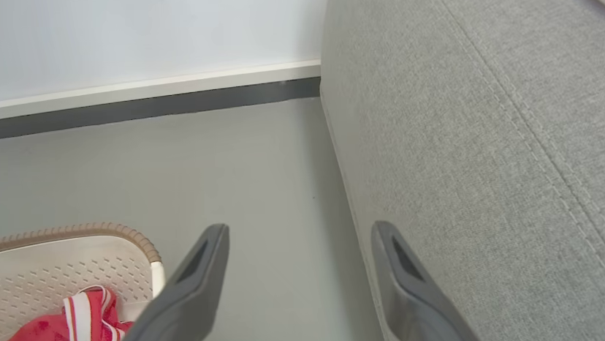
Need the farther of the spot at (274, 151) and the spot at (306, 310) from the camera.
spot at (274, 151)

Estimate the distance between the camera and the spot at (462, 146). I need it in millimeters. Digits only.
194

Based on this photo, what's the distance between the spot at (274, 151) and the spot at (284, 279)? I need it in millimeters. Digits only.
223

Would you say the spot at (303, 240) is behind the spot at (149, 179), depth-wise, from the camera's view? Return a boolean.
False

